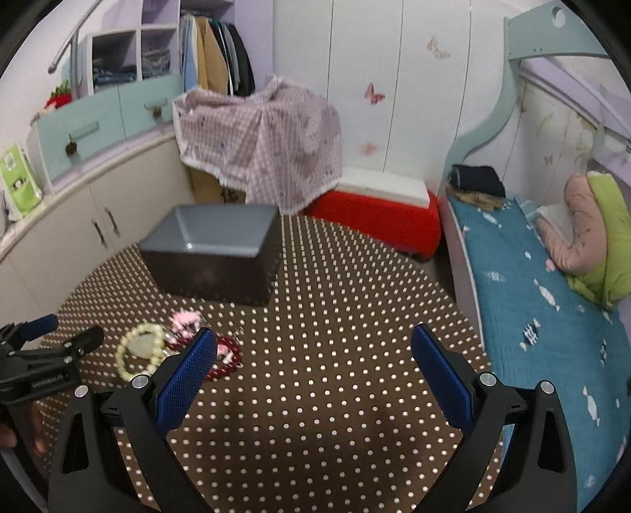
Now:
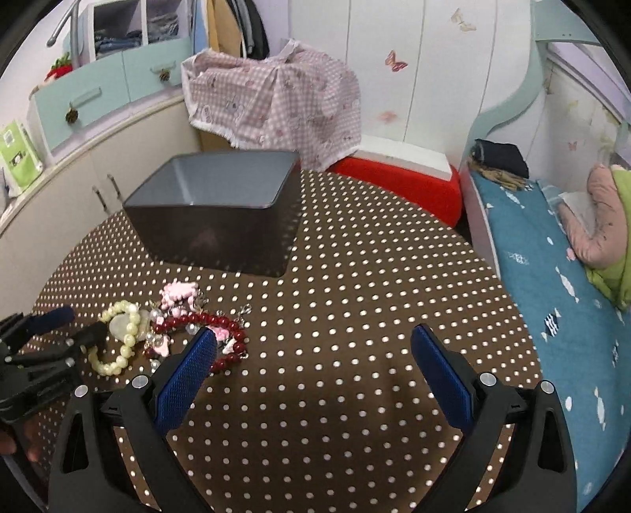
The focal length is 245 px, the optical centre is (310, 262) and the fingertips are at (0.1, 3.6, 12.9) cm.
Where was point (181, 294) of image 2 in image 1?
[189, 320]
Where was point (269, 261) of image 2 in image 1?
[257, 294]
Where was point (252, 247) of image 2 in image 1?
[242, 283]
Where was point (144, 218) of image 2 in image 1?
[154, 259]
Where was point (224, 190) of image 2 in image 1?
[219, 238]
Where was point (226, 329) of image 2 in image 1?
[225, 345]
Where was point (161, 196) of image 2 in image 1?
[167, 242]
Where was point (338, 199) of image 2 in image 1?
[313, 240]
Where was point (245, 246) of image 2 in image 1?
[237, 283]
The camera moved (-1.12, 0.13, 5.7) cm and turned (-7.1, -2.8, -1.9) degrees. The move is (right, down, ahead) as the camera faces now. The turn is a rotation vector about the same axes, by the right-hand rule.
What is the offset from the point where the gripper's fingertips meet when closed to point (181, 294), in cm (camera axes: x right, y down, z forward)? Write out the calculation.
Match in image 1: (189, 320)
Lens distortion: too large to triangulate
Estimated depth ≈ 17.4 cm
Right of the camera ≈ -10.3 cm
Down from the camera ≈ 2.6 cm
Offset = (right, down, depth) − fingertips = (-10.3, 2.6, 17.4) − (0.1, 3.6, 12.9) = (-10.4, -1.0, 4.5) cm
Between the fingers? no
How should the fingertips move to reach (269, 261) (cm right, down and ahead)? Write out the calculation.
Match in image 1: (257, 294)
Lens distortion: small
With the camera's turn undone = (257, 294) rotated by (7.1, 2.8, 1.9) degrees = (269, 262)
Parallax in y = 262 − 261 = 1 px, too small to triangulate
Estimated depth ≈ 18.2 cm
Right of the camera = (x − centre x) × depth / focal length = (269 − 310) × 18.2 / 245 = -3.0 cm
Down from the camera = (y − centre y) × depth / focal length = (261 − 262) × 18.2 / 245 = -0.1 cm
Offset = (right, down, depth) − fingertips = (-3.0, -0.1, 18.2) − (0.1, 3.6, 12.9) = (-3.1, -3.7, 5.3) cm
Between the fingers? no
